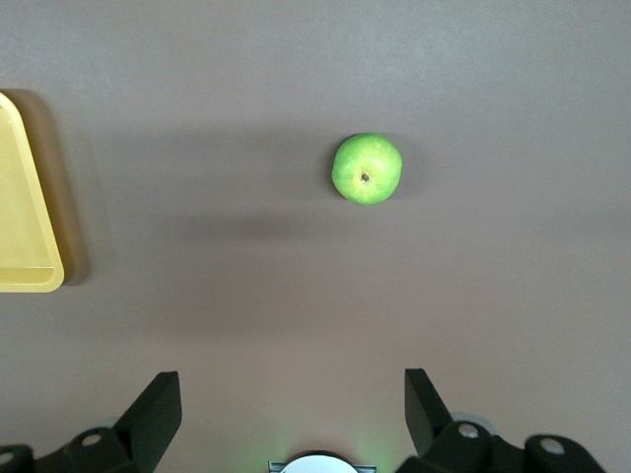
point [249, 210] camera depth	19 inches
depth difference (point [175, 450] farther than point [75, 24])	9 inches
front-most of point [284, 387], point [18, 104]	point [18, 104]
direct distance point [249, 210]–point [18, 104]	12 inches
